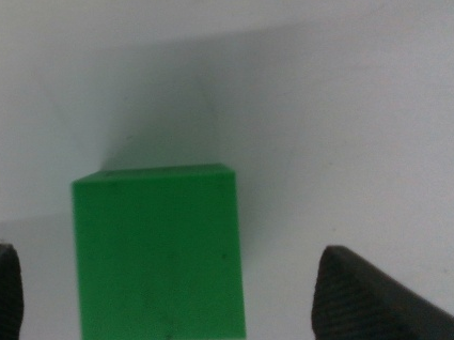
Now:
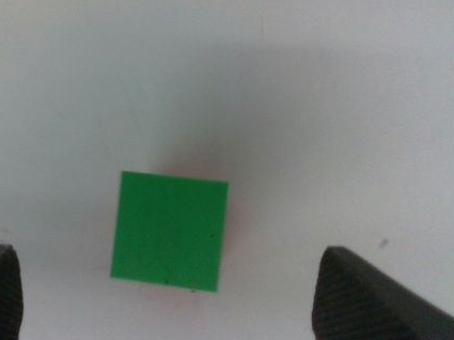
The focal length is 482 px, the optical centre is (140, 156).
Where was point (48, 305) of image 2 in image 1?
out of view
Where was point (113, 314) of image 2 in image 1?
out of view
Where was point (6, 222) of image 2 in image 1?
out of view
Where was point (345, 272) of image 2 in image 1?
on the gripper
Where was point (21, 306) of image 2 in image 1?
on the gripper
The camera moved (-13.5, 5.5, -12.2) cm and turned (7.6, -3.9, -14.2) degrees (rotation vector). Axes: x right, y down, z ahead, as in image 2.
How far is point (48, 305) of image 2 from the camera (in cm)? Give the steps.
Match in image 1: out of view, so can't triangulate
Depth ~ 32.6 cm
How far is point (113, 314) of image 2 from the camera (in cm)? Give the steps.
Match in image 1: out of view, so can't triangulate
Depth ~ 32.0 cm
